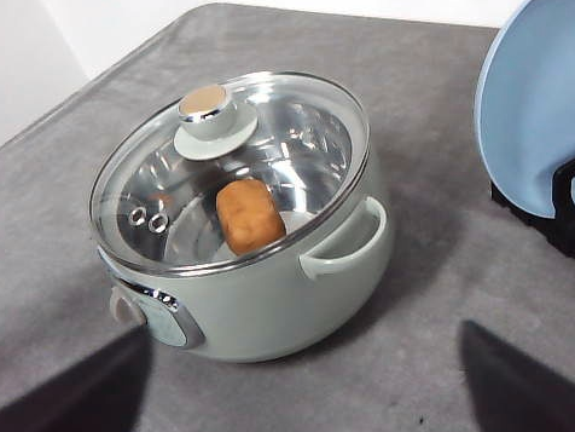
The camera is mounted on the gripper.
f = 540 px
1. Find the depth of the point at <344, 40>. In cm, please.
Looks like 81.6 cm.
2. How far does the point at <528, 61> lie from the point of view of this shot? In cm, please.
Estimated at 43.0 cm.
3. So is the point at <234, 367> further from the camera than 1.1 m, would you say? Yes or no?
No
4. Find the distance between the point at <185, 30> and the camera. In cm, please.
100.0 cm or so.
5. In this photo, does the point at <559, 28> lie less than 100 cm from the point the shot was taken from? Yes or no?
Yes
